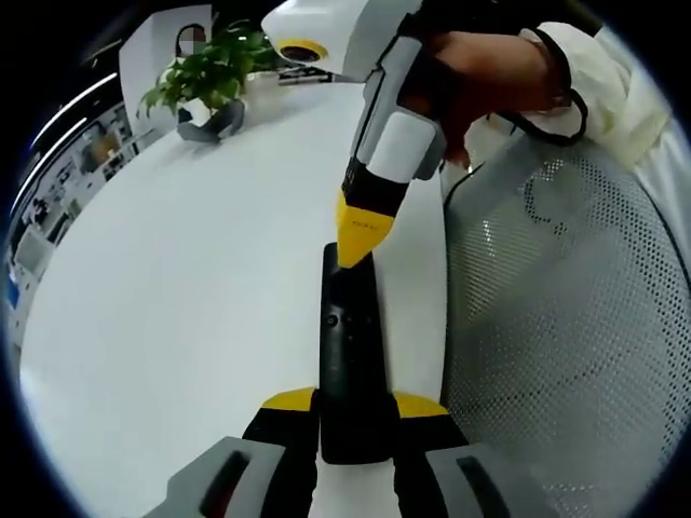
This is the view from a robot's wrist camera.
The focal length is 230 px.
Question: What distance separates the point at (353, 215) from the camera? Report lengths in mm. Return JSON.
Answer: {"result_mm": 113}

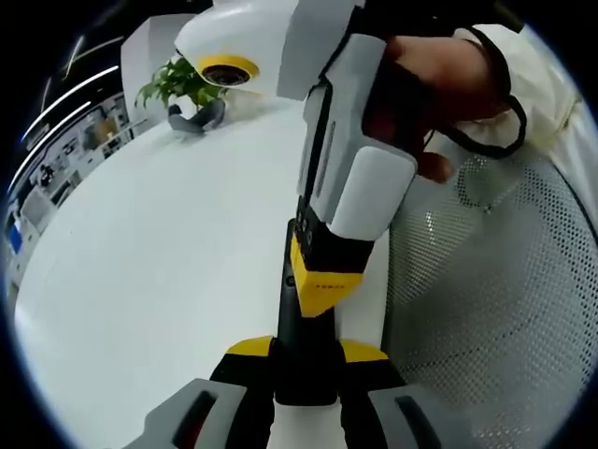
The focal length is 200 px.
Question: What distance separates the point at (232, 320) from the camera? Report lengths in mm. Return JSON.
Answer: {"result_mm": 132}

